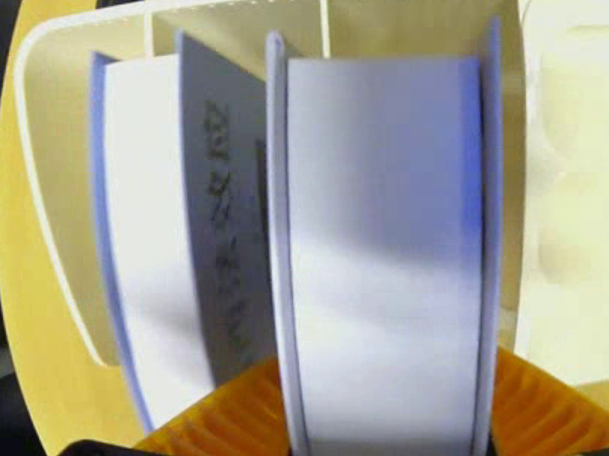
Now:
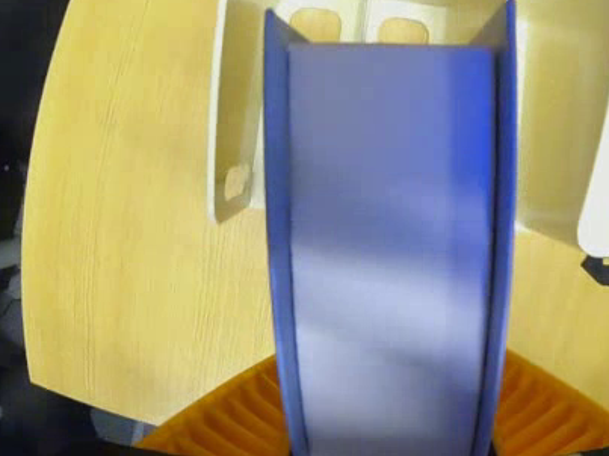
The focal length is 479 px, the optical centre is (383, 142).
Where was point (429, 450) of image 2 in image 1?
moved
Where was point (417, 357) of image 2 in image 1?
moved
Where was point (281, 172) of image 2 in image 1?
moved
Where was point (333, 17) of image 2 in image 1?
hidden
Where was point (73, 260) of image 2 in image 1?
[55, 372]
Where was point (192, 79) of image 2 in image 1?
hidden
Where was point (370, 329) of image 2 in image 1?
moved
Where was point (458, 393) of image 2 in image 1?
moved
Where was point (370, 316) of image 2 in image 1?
moved
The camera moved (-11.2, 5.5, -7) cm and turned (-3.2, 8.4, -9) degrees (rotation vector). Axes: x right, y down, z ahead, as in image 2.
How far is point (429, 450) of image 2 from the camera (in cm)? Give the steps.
Match in image 1: it moved, so can't triangulate
Depth by eye ≈ 8.4 cm
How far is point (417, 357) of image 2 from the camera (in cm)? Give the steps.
Match in image 1: it moved, so can't triangulate
Depth by eye ≈ 8.4 cm
